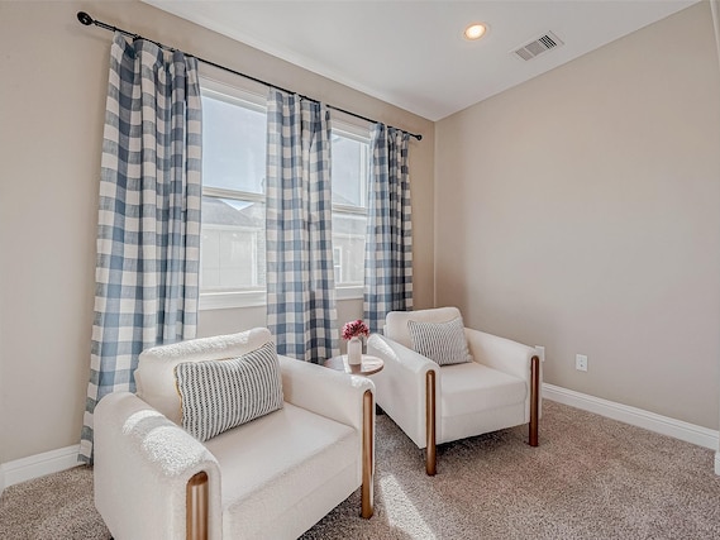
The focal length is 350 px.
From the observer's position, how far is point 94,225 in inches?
77.8

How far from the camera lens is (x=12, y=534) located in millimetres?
1459

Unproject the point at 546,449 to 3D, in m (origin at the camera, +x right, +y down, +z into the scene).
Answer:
(1.11, 1.07, 2.09)

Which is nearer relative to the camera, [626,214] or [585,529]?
[585,529]

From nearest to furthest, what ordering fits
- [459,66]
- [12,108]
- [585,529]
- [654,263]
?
[585,529] → [12,108] → [654,263] → [459,66]

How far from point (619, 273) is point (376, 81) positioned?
2.44 m

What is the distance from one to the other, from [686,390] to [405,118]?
3097mm

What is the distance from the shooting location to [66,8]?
1.88 metres

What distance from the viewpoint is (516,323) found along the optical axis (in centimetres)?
310

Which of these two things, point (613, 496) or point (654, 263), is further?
point (654, 263)

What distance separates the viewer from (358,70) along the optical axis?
2895 mm

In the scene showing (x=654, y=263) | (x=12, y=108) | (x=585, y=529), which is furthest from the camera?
(x=654, y=263)

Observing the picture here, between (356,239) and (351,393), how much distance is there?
6.42 ft

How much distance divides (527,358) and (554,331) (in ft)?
3.09

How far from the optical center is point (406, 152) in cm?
346

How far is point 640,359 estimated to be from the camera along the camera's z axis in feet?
7.79

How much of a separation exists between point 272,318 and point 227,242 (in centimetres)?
63

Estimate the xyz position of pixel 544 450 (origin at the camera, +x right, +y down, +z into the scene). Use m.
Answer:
(1.10, 1.07, 2.08)

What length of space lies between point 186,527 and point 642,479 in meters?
2.13

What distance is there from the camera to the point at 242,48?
2.50 m

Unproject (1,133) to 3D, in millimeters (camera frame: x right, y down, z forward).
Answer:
(-1746, -667, 1746)

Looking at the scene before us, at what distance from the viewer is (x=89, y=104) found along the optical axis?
1958 mm

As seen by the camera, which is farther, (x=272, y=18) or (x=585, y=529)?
(x=272, y=18)
